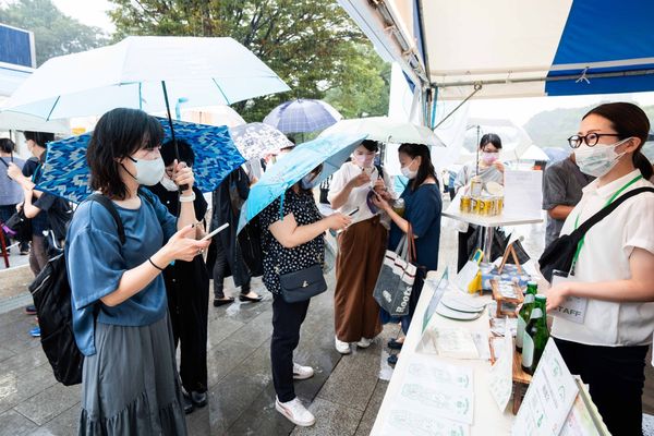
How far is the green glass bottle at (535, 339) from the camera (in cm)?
121.9
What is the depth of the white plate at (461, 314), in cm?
179.8
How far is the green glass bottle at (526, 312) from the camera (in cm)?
129.0
